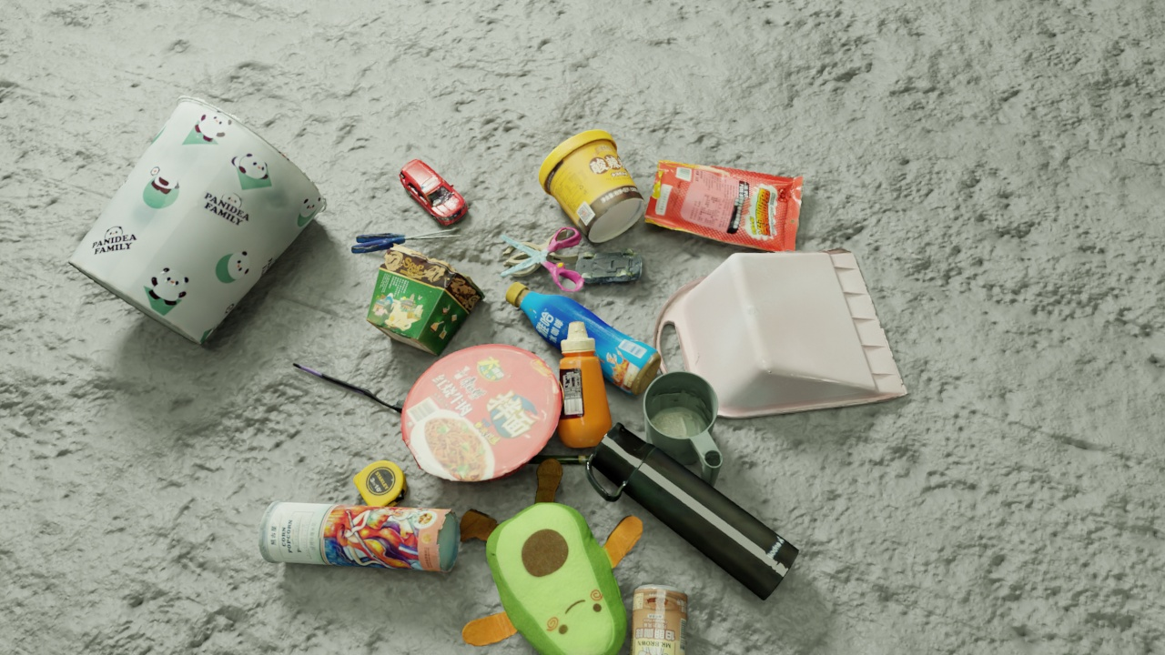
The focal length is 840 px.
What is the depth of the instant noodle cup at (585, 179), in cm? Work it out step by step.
Edge pixels: (566, 139), (616, 237)
True span across the line of sight ≈ 15.0 cm
Apparent span = √((616 − 566)² + (237 − 139)²) = 110 px
Distance from the camera = focal length × true span / apparent span = 840 × 15.0 / 110 = 114.5 cm
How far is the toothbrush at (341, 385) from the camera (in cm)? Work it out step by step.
Edge pixels: (292, 363), (402, 412)
True span across the line of sight ≈ 15.4 cm
Apparent span = √((402 − 292)² + (412 − 363)²) = 120 px
Distance from the camera = focal length × true span / apparent span = 840 × 15.4 / 120 = 107.8 cm
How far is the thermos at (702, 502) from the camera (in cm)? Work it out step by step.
Edge pixels: (593, 448), (784, 575)
True span across the line of sight ≈ 25.4 cm
Apparent span = √((784 − 593)² + (575 − 448)²) = 229 px
Distance from the camera = focal length × true span / apparent span = 840 × 25.4 / 229 = 93.2 cm
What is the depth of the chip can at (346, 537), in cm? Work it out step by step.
Edge pixels: (259, 530), (460, 541)
True span across the line of sight ≈ 22.7 cm
Apparent span = √((460 − 259)² + (541 − 530)²) = 201 px
Distance from the camera = focal length × true span / apparent span = 840 × 22.7 / 201 = 94.9 cm
